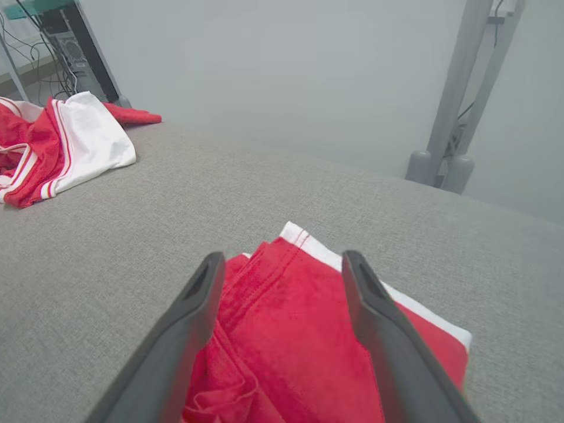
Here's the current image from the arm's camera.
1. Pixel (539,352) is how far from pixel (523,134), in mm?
425 millimetres
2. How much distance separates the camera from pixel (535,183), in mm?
515 millimetres
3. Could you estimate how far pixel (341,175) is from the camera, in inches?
14.3 inches
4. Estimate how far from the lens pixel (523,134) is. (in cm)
47.8 centimetres
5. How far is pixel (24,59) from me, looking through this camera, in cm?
135.3 centimetres
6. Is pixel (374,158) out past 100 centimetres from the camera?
no
